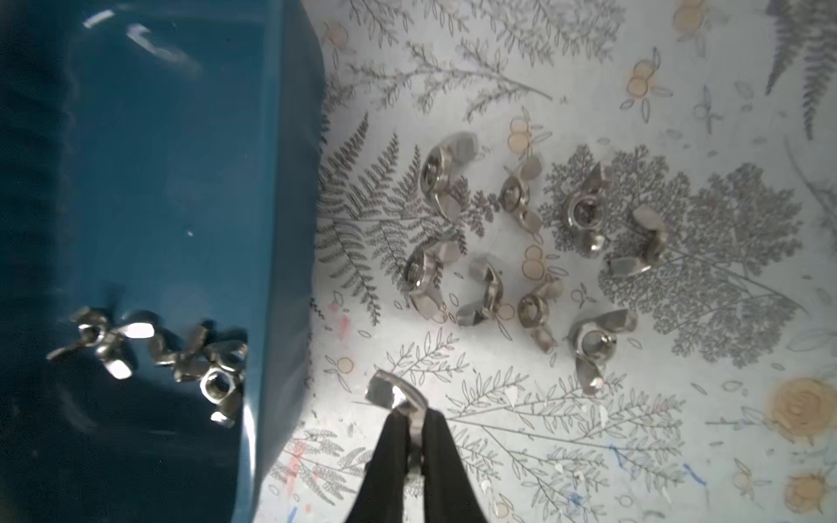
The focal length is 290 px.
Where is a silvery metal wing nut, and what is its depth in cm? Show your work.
Location: (451, 155)
Edges: (436, 210), (456, 134)
Size in the image = √((456 - 436)² + (210 - 134)²) = 79 px
True size ≈ 3.9 cm
Depth = focal length × true size / size in the image = 290 × 3.9 / 79 = 14.3 cm
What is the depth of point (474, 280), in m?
0.149
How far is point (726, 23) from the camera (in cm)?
13.7
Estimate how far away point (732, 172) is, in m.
0.139
